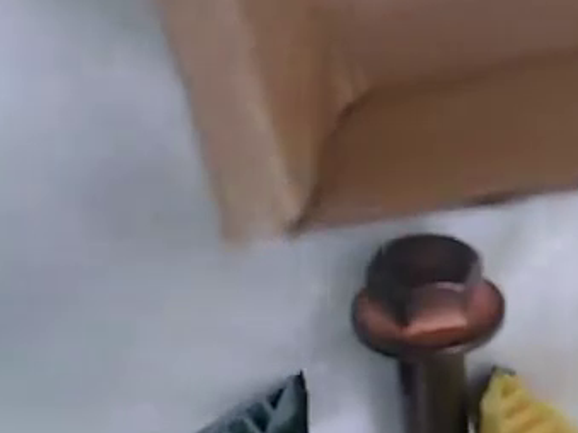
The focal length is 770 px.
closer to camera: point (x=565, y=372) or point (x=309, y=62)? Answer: Point (x=309, y=62)
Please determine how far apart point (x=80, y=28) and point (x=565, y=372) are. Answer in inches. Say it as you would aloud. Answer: Four inches
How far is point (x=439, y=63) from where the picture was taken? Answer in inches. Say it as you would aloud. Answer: Five inches
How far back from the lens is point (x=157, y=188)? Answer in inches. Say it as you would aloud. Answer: Five inches
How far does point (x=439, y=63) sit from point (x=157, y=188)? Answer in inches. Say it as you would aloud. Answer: Two inches
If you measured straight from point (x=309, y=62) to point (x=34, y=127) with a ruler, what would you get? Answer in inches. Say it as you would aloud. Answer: Two inches
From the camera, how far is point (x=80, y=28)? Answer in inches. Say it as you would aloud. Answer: Five inches
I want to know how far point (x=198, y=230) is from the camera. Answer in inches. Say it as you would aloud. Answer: Five inches
